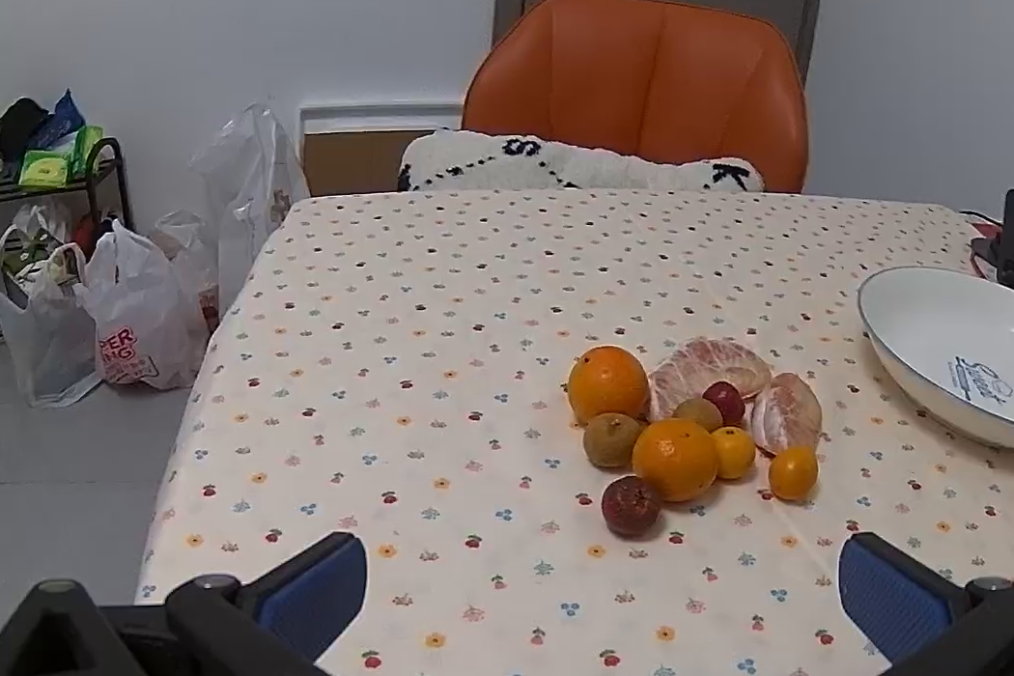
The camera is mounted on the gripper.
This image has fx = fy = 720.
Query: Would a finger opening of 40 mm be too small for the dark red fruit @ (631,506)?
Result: no
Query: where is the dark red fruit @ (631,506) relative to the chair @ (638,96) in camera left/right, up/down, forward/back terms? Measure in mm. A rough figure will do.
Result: 35 left, 451 down, 678 back
